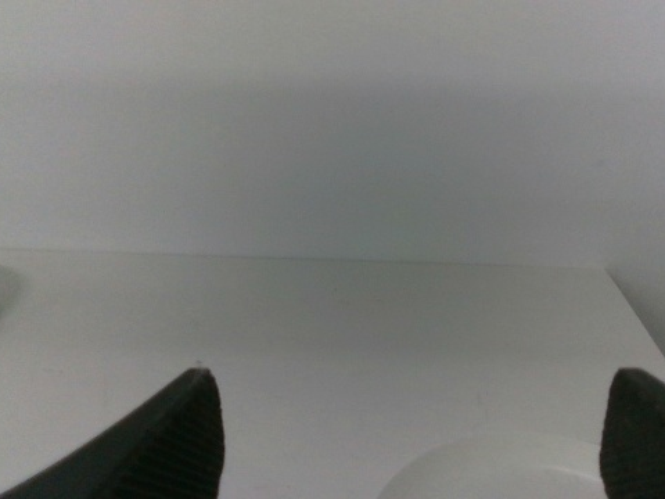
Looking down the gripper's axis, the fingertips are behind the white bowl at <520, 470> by 8 in.
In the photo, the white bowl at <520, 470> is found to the right of the gripper.
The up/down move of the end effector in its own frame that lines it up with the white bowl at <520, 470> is 7 in down.
